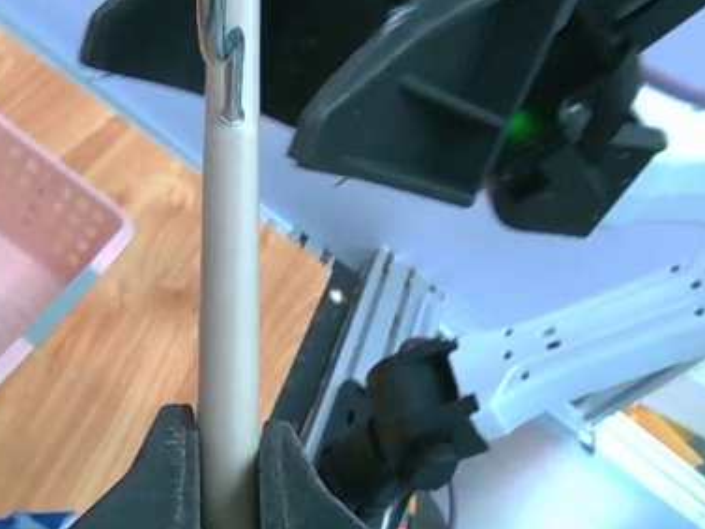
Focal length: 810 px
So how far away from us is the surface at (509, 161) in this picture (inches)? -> 13.7 in.
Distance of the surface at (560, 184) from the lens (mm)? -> 356 mm.
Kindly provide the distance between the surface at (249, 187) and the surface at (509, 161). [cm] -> 22.7 cm.
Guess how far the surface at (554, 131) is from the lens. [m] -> 0.345 m.
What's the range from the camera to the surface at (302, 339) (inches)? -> 28.7 in.
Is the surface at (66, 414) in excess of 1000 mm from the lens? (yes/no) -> No.
